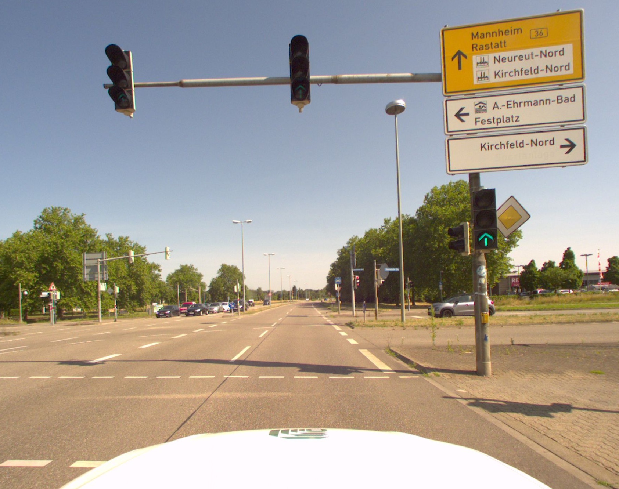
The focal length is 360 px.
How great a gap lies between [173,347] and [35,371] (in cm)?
438

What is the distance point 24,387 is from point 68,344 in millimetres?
7292

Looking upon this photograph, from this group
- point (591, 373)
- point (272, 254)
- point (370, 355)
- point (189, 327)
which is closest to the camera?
point (591, 373)

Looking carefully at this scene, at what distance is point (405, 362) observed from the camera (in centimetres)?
836

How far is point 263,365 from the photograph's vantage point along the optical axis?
8095mm

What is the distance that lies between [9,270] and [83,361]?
162 feet

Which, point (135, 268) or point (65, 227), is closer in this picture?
point (65, 227)

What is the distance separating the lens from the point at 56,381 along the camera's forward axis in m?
6.66

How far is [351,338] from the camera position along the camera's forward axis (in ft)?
44.5

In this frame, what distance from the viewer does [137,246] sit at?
219 feet

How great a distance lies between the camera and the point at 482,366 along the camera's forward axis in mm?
6828

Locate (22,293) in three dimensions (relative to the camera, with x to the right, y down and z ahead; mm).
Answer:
(-36668, 6104, 43423)

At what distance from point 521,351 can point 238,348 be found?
803 cm

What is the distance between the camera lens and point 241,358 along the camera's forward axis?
9060 millimetres

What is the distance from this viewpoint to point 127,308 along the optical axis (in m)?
61.7

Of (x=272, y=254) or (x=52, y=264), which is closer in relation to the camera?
(x=52, y=264)

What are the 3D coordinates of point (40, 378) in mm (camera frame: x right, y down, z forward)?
(-5587, 2729, 6847)

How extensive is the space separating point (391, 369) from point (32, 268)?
173 feet

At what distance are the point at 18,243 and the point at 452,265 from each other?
178ft

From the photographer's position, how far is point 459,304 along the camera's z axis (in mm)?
23111

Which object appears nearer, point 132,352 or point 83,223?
point 132,352

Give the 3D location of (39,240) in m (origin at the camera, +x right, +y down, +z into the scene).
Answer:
(-37.41, -0.55, 48.11)

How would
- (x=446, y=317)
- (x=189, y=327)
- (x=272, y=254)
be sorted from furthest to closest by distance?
(x=272, y=254)
(x=446, y=317)
(x=189, y=327)
